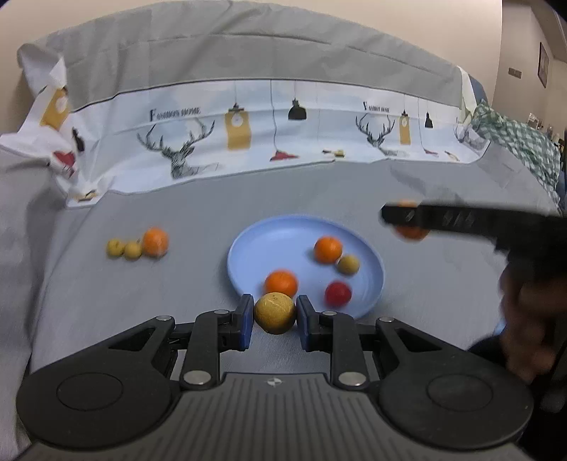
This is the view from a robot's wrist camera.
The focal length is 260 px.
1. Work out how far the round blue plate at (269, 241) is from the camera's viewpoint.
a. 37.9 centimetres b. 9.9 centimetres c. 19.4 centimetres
a
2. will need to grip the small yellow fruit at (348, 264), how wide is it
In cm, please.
2.9 centimetres
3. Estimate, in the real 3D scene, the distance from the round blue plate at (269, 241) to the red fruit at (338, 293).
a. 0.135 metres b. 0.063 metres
a
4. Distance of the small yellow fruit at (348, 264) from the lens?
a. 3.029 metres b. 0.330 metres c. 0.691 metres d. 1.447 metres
b
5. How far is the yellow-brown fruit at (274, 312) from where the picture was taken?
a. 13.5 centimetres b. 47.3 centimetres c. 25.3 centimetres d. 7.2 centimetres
a
